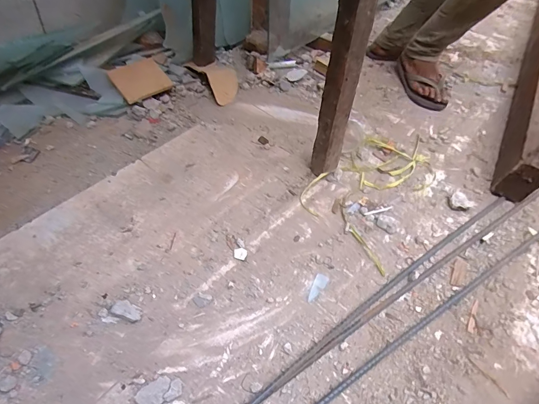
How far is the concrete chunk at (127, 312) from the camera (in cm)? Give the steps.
Edge pixels: (111, 305), (141, 317)
True size ≈ 5.8 cm
Apparent size = √((141 − 111)² + (317 − 305)²) = 32 px
Focal length ≈ 350 px
Depth = focal length × true size / apparent size = 350 × 5.8 / 32 = 63.4 cm
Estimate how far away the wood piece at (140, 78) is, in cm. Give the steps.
Edge pixels: (117, 89), (164, 71)
True size ≈ 14.5 cm
Apparent size = √((164 − 117)² + (89 − 71)²) = 50 px
Depth = focal length × true size / apparent size = 350 × 14.5 / 50 = 101.5 cm
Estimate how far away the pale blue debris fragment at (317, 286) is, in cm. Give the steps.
Edge pixels: (324, 274), (309, 302)
True size ≈ 6.3 cm
Apparent size = √((324 − 309)² + (302 − 274)²) = 32 px
Depth = focal length × true size / apparent size = 350 × 6.3 / 32 = 68.9 cm
